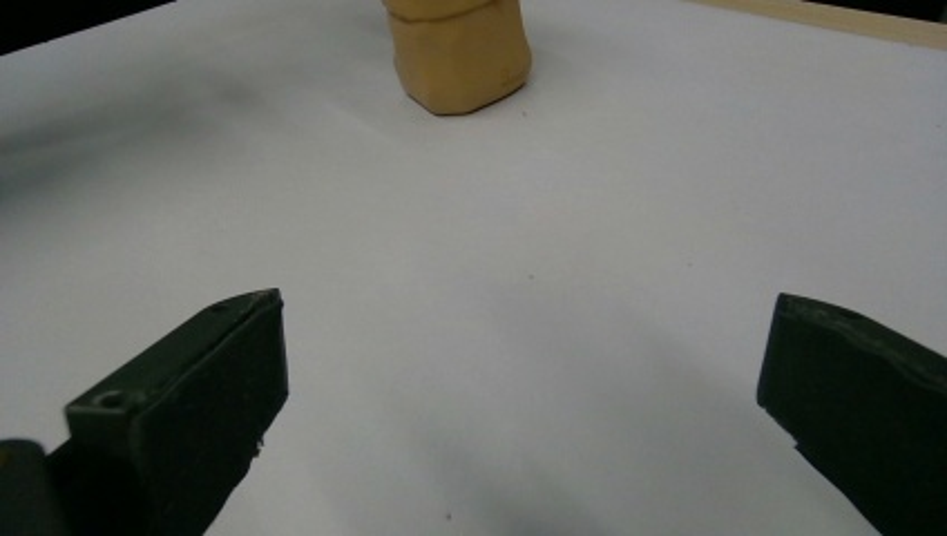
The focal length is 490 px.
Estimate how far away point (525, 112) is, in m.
0.287
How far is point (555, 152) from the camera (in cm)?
25.7
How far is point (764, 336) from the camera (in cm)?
17.0
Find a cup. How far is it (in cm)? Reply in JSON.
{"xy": [463, 50], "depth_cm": 26.7}
